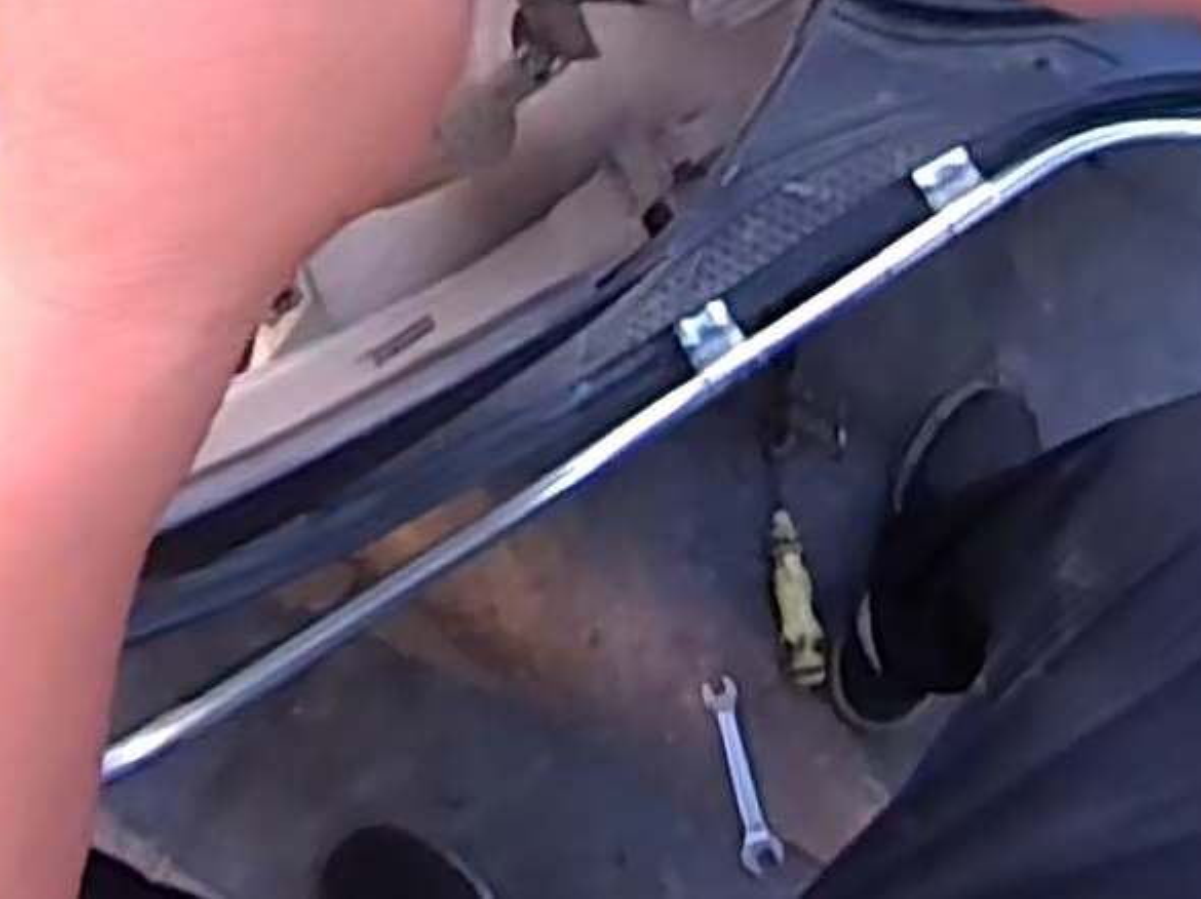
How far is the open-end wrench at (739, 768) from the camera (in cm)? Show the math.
Edges: (713, 680), (768, 869)
True size across the line of sight ≈ 14.3 cm
Apparent size = √((768 − 713)² + (869 − 680)²) = 197 px
Focal length ≈ 1510 px
Depth = focal length × true size / apparent size = 1510 × 14.3 / 197 = 109.6 cm
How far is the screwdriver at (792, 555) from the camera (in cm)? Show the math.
Edges: (771, 443), (813, 690)
True size across the line of sight ≈ 18.6 cm
Apparent size = √((813 − 771)² + (690 − 443)²) = 251 px
Depth = focal length × true size / apparent size = 1510 × 18.6 / 251 = 111.9 cm
